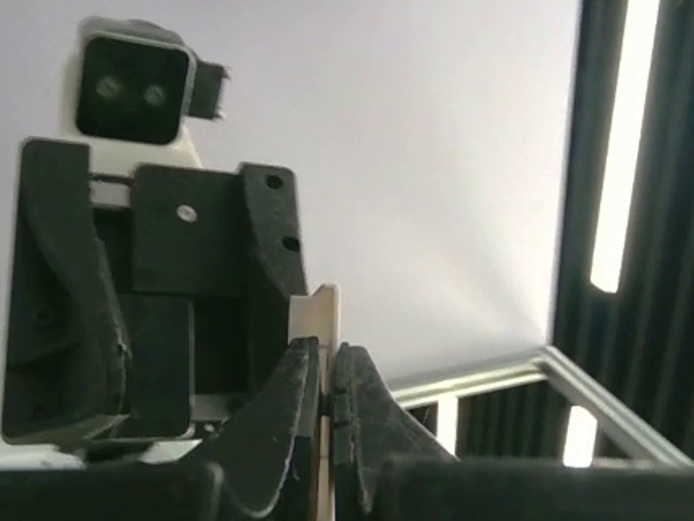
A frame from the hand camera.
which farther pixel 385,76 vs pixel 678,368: pixel 678,368
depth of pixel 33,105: 2.2ft
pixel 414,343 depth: 3.1ft
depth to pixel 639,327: 8.4ft
